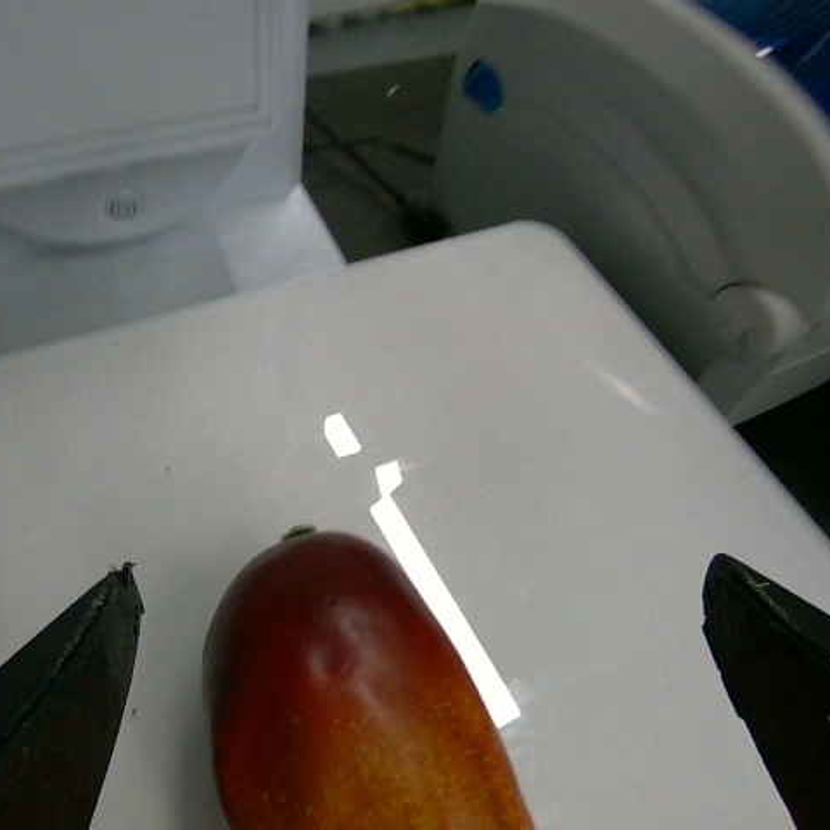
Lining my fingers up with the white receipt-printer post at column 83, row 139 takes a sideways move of 11 centimeters to the left.
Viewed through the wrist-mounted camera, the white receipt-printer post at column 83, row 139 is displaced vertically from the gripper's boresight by 3 centimeters up.
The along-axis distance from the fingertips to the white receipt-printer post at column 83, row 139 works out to 20 centimeters.
